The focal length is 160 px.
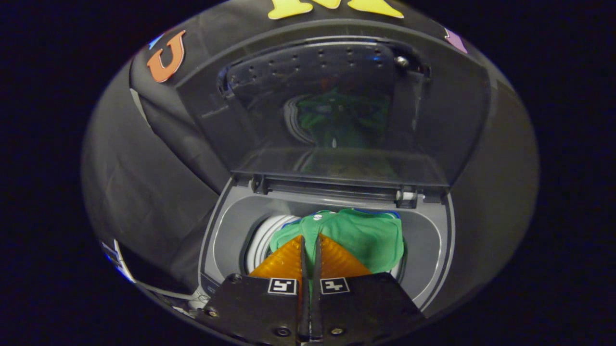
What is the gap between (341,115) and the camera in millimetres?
136

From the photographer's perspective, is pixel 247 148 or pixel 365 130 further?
pixel 247 148

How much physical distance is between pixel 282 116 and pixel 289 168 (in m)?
0.096

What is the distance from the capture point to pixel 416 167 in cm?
15.5

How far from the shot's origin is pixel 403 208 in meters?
0.168

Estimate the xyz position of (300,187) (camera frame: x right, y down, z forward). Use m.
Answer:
(-0.019, 0.022, 0.239)

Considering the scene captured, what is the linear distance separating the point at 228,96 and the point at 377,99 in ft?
0.499

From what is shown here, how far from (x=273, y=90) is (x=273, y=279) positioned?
6.61 inches

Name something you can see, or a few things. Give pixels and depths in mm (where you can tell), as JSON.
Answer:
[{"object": "lid hinges", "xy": [406, 197], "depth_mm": 170}, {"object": "top-loading washing machine", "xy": [429, 242]}, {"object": "green garment", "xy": [368, 235]}]

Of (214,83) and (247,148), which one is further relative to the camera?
(247,148)

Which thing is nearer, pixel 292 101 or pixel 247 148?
pixel 292 101

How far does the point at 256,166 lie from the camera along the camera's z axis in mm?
232

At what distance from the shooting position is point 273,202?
250 mm

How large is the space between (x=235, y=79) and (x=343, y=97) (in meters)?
0.111

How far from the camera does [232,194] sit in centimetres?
26.9

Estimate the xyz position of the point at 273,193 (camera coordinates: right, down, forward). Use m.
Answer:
(-0.063, 0.034, 0.247)

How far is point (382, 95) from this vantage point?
0.356ft

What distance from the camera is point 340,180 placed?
8.28 inches
